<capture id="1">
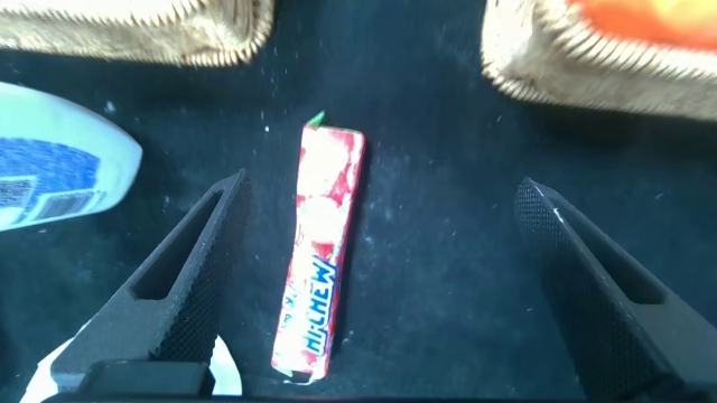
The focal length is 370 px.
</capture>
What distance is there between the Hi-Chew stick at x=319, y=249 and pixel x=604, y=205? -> 5.7 inches
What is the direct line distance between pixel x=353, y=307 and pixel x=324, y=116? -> 4.0 inches
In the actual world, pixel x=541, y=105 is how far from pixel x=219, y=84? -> 6.4 inches
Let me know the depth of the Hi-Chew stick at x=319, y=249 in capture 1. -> 6.9 inches
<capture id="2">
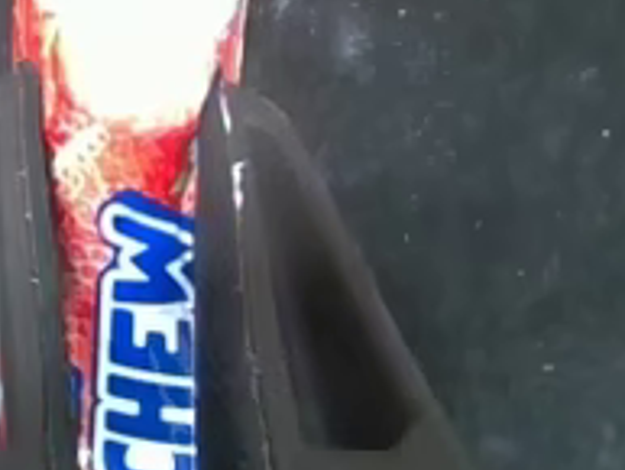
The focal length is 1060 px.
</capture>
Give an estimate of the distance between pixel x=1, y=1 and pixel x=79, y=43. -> 0.6 inches
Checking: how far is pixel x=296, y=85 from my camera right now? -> 5.0 inches
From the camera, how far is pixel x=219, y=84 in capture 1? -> 7.4 inches
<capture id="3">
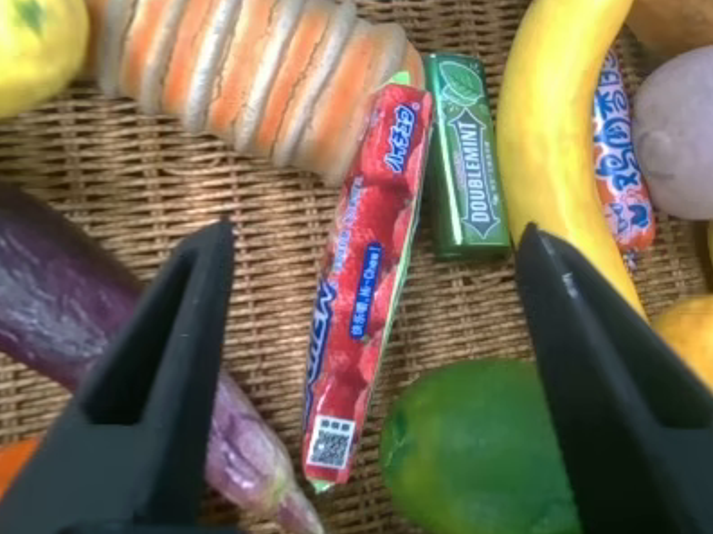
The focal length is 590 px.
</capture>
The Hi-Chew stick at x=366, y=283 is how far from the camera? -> 7.8 inches
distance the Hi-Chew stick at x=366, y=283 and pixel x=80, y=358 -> 3.6 inches
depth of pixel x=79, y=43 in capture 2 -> 4.2 inches
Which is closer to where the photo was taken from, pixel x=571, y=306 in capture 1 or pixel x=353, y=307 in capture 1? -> Pixel x=571, y=306 in capture 1
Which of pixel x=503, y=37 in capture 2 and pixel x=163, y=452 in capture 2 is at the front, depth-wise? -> Pixel x=163, y=452 in capture 2
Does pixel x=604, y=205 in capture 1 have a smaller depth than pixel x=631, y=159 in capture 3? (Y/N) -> Y
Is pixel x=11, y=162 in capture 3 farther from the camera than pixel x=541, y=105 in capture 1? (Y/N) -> Y
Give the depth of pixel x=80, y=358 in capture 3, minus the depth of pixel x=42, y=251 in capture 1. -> -1.5 inches
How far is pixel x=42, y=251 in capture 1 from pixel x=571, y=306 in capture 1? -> 10.2 inches
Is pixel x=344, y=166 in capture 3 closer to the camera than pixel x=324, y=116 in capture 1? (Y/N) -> N
